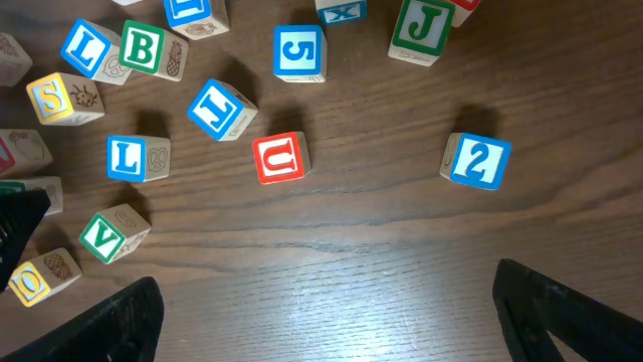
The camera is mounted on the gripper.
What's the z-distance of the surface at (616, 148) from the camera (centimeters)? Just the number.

20.9

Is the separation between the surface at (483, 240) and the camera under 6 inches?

no

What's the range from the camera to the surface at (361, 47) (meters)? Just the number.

0.223

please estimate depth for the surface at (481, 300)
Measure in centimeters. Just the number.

23.5

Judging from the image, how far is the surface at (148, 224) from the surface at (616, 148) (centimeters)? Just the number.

34.0

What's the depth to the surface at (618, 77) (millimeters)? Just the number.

203

